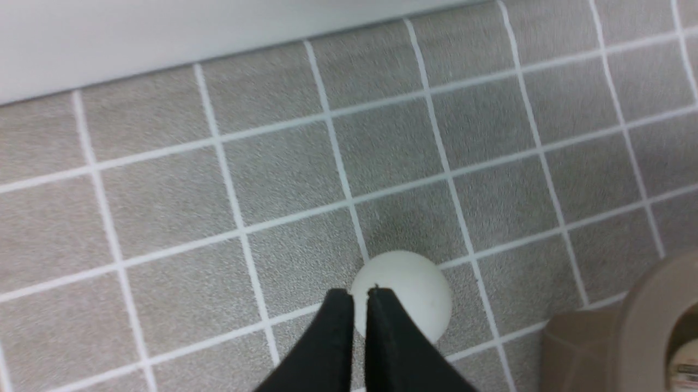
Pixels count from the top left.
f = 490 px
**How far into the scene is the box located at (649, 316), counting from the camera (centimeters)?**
Approx. 13.7 centimeters

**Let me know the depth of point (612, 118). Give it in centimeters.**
Approx. 23.9 centimeters

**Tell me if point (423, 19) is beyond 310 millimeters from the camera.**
No

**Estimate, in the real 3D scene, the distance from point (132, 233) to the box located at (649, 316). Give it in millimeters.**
Approx. 174 millimeters

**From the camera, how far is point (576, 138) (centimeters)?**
Approx. 23.4 centimeters

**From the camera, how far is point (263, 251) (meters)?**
Approx. 0.198 meters

